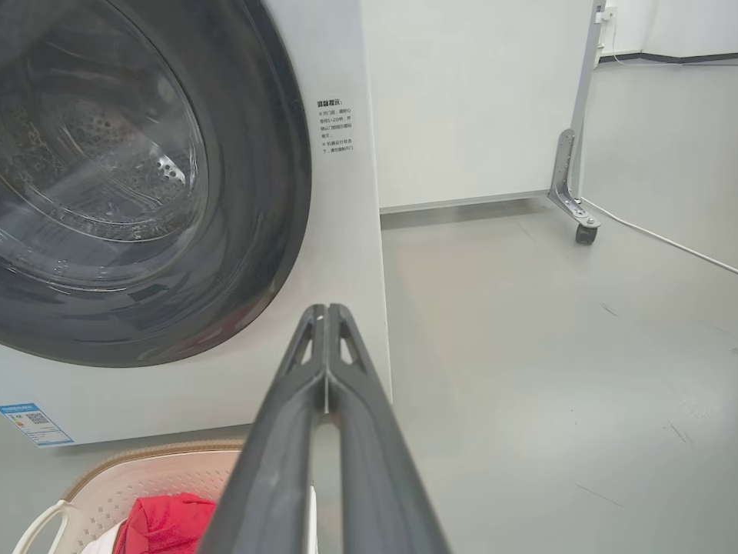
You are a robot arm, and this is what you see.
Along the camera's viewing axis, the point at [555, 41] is 0.912 m out.
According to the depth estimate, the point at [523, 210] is 1.190 m from the camera.
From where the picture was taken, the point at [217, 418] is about 0.561 m away.
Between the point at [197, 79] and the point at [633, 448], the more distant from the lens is the point at [633, 448].
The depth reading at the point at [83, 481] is 0.399 m.
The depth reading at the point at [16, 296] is 0.402 m.
